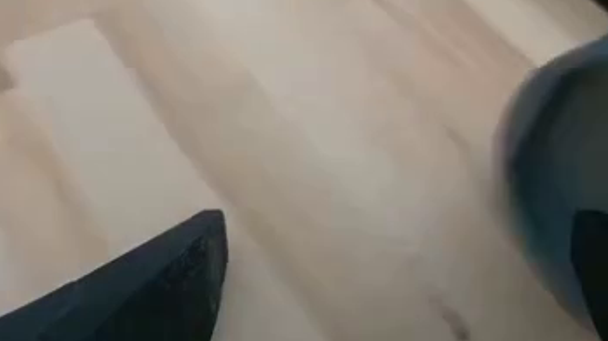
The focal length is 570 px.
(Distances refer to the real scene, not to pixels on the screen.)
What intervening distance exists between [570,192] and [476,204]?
2.8 cm

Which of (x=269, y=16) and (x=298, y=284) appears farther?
(x=269, y=16)

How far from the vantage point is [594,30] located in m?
0.167

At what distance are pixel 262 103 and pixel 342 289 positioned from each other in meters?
0.050

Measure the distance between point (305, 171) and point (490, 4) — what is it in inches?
3.32

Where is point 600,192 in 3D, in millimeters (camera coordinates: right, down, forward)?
(56, 4, 102)

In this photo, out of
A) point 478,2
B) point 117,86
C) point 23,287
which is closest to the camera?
point 23,287

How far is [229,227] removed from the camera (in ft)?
0.404

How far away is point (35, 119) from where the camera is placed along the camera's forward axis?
0.131 meters

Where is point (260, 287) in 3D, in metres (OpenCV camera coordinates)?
(-0.008, 0.024, 0.118)

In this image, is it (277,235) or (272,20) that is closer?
(277,235)

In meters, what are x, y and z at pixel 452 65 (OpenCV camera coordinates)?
(0.042, -0.029, 0.154)

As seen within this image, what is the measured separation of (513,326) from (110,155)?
0.311 ft

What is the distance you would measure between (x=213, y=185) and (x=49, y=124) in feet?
0.128

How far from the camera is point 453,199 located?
132mm

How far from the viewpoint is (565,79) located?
0.318ft

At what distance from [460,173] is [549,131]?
0.110 feet

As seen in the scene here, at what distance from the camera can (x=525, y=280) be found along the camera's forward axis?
0.406 feet

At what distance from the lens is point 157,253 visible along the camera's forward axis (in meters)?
0.086

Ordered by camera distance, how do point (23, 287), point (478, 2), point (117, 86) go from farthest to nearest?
point (478, 2) → point (117, 86) → point (23, 287)

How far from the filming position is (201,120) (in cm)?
13.5

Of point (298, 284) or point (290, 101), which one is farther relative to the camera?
point (290, 101)

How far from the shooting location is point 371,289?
0.120 meters
